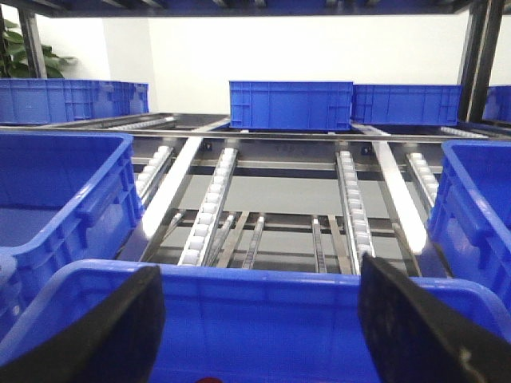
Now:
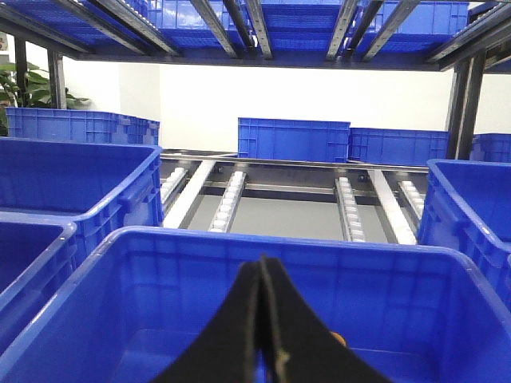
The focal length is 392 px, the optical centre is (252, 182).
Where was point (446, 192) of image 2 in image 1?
[465, 188]
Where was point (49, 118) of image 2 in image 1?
[24, 89]
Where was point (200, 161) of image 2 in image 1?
[185, 138]
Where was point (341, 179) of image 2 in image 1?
[342, 153]
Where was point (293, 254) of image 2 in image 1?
[279, 292]
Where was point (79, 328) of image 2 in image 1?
out of view
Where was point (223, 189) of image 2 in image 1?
[212, 168]
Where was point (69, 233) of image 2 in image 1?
[9, 272]
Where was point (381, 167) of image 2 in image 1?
[387, 138]
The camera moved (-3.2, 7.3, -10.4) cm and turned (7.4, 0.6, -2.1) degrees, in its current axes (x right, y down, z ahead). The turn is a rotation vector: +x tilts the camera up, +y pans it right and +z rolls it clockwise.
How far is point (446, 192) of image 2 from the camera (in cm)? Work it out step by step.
Same point in image 1: (465, 188)
Lens distortion: small
Corrected for the turn = (465, 188) rotated by (-7.4, -0.6, 2.1) degrees = (461, 247)
Shift in y = 247 - 192 = 55 px
Pixels from centre = 247 - 182 = 65 px
Depth = (focal length * move down - pixels from centre * move ahead) / shift = (392 * 7.3 - 65 * (-10.4)) / 55 = (2861.6 - (-676)) / 55 = 3537.6 / 55 = 64.3 cm
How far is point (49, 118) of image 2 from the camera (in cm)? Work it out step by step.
Same point in image 1: (24, 89)
Lens distortion: small
Corrected for the turn = (24, 89) rotated by (-7.4, -0.6, 2.1) degrees = (26, 133)
Shift in x = 26 - 49 = -23 px
Pixels from centre = 26 - 252 = -226 px
Depth = (focal length * move right - pixels from centre * move ahead) / shift = (392 * (-3.2) - (-226) * (-10.4)) / (-23) = (-1254.4 - 2350.4) / (-23) = -3604.8 / (-23) = 156.7 cm
